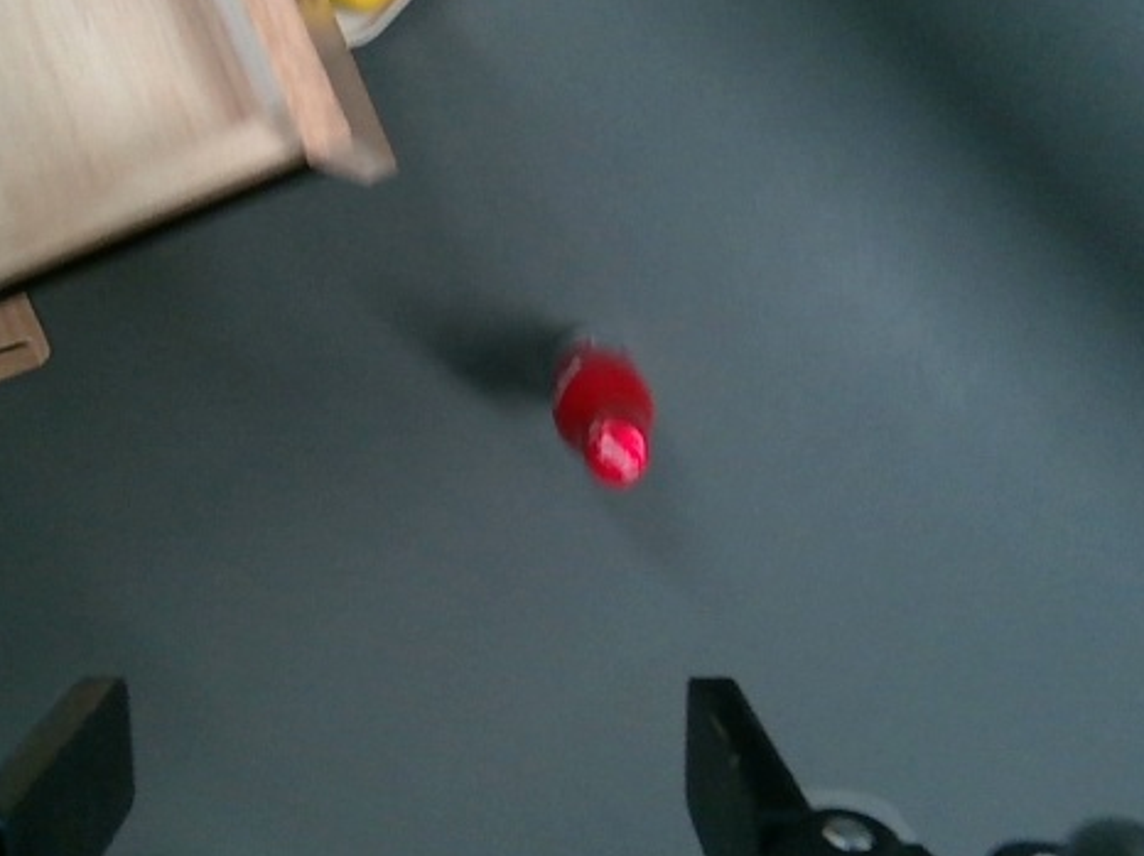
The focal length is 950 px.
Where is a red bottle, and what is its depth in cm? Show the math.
Pixel: (607, 410)
Endpoints: (554, 410), (654, 422)
Span in pixels = √((654 − 554)² + (422 − 410)²) = 101 px
Physical span ≈ 5.0 cm
Depth = focal length × physical span / span in pixels = 950 × 5.0 / 101 = 47.0 cm
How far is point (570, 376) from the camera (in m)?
0.503
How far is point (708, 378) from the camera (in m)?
0.596
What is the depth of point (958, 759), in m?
0.639
